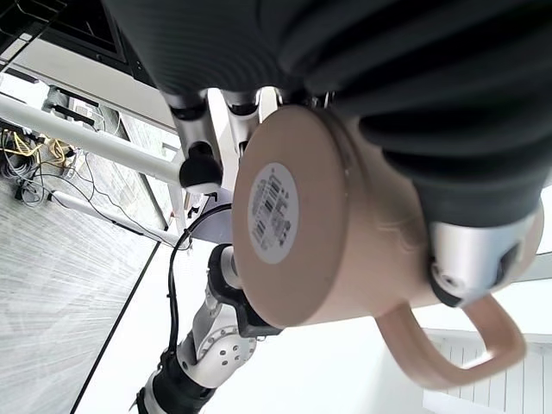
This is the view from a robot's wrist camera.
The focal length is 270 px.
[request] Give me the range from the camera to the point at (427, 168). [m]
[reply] Depth: 0.061 m.
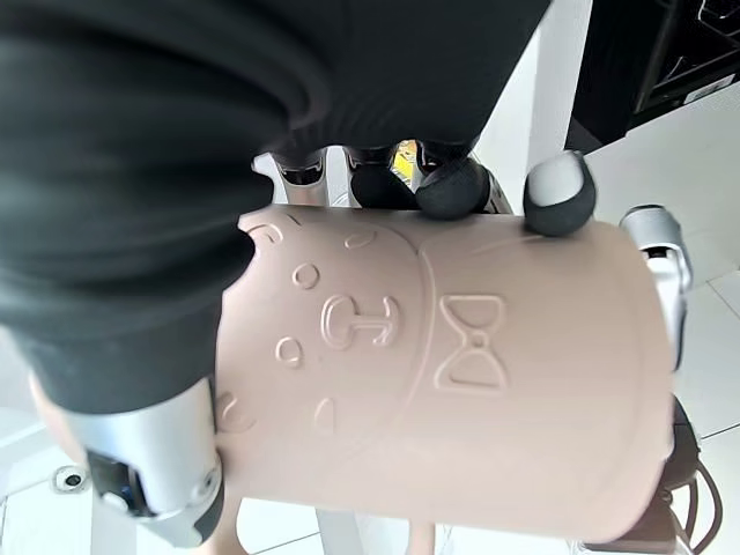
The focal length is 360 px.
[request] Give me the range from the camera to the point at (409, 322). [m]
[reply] Depth: 0.089 m.
